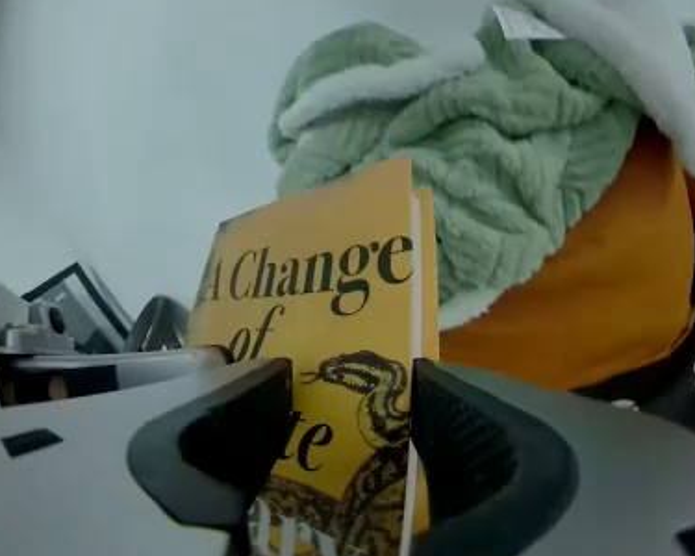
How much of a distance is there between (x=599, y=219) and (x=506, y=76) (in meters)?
0.16

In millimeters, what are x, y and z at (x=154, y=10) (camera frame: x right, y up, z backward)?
(-455, 581, -381)

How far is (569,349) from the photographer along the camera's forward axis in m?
0.26

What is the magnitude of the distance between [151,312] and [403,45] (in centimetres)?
122.9

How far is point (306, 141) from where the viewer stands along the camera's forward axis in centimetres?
27.1

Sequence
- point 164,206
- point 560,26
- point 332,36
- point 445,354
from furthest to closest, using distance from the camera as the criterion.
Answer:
point 164,206
point 445,354
point 332,36
point 560,26

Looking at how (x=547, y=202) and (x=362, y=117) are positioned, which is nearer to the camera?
(x=547, y=202)

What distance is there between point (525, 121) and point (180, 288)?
3.548ft

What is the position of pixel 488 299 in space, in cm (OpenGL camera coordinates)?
(13.6, -2.4, -25.7)

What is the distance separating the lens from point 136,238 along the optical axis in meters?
0.87

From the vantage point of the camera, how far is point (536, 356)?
282 millimetres

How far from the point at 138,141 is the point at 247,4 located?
19.58 inches

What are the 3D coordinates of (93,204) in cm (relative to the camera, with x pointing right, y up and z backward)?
(-100.1, 24.1, -85.7)

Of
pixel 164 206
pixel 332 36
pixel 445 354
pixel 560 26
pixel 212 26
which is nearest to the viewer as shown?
pixel 560 26

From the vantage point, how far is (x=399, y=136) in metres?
0.23

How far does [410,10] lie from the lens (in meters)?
0.30

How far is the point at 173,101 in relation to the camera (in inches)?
20.18

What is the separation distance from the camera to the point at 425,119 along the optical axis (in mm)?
209

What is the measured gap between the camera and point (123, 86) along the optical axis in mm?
520

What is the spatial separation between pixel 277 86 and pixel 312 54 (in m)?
0.24

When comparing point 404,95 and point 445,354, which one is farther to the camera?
point 445,354

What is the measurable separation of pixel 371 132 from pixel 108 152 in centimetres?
93.3
